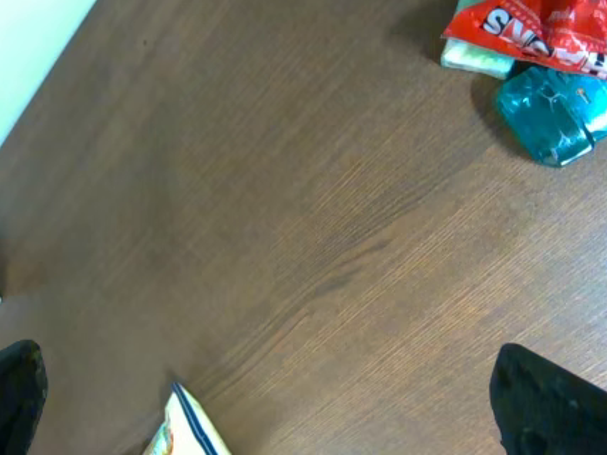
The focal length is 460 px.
Shifting the gripper to the camera's right: is that moving closer to the bottle at 565,108?
yes

Taking rightward in the camera view as positive, is the sideways position of the packet at 546,22 minus that of the gripper negative or positive?
positive

